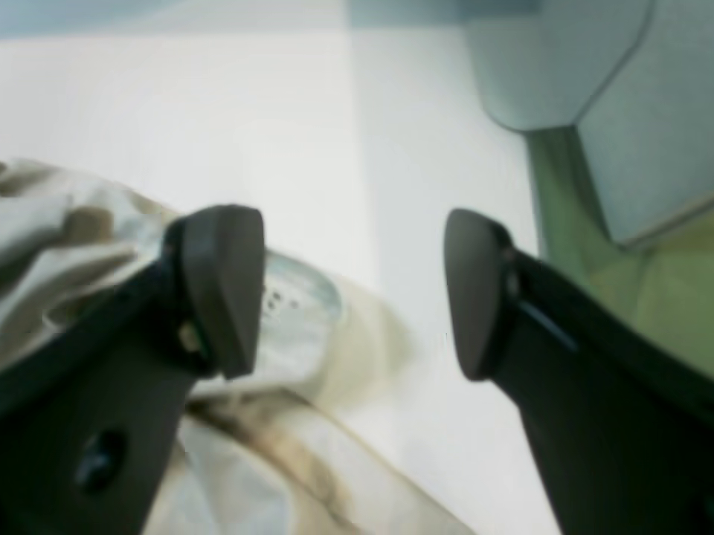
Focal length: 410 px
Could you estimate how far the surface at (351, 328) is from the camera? The camera is 264 millimeters from the surface at (351, 328).
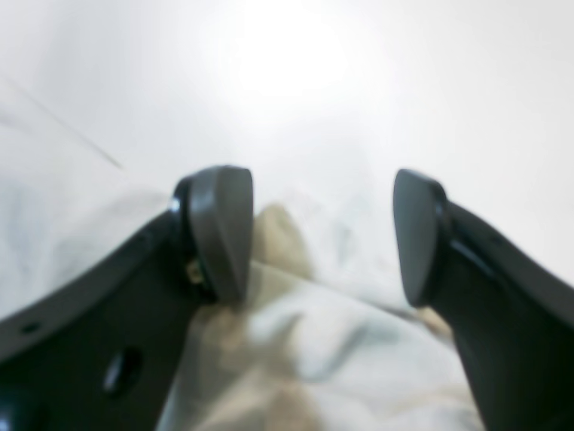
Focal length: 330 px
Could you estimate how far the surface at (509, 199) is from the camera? The camera is 115 millimeters from the surface at (509, 199).
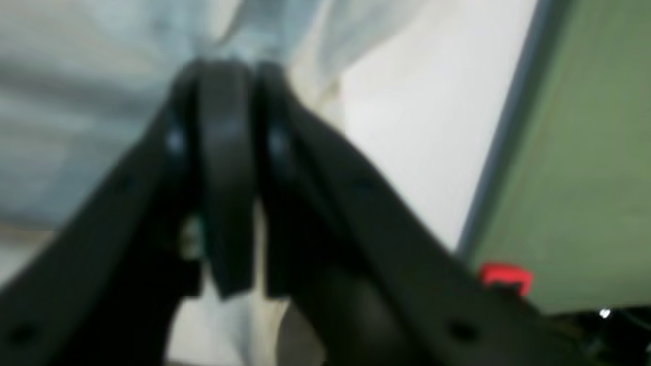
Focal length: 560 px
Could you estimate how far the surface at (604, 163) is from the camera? The camera is 278 millimeters from the surface at (604, 163).
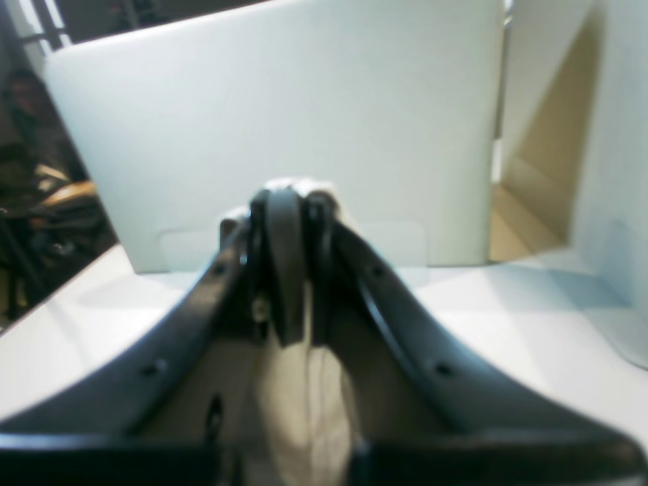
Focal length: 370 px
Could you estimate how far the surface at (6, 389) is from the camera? The camera is 525 millimeters from the surface at (6, 389).
